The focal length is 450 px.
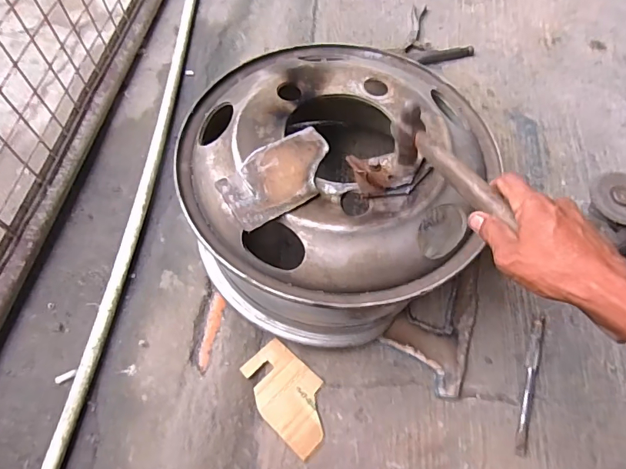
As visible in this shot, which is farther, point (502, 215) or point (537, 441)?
point (537, 441)

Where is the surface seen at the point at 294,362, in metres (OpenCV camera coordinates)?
(-0.026, 0.186, 0.659)

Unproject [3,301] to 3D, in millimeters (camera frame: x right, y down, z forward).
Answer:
(-459, 99, 674)

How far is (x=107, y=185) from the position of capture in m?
0.820

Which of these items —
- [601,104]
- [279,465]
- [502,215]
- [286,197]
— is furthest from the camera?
[601,104]

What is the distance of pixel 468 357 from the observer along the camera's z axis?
66.8cm

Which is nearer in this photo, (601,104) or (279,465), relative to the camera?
(279,465)

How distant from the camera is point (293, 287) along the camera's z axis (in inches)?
20.69

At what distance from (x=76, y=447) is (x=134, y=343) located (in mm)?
147

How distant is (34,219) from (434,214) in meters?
0.651

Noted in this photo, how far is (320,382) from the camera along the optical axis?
64.5 centimetres

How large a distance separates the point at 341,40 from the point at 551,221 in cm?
78.6

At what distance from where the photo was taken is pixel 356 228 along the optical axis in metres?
0.517

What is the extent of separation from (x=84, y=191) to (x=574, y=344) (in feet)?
2.774

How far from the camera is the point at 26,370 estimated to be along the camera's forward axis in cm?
64.4

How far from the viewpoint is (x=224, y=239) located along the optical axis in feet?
1.793

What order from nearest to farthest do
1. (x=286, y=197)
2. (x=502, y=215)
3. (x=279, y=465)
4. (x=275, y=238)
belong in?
(x=502, y=215) < (x=286, y=197) < (x=279, y=465) < (x=275, y=238)

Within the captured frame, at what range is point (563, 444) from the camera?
0.618 meters

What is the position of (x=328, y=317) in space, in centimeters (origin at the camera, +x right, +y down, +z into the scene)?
(2.1, 11.2, 61.7)

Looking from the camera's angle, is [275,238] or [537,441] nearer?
[537,441]

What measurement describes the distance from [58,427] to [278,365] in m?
0.299

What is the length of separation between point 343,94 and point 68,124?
19.59 inches

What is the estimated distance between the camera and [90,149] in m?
0.834
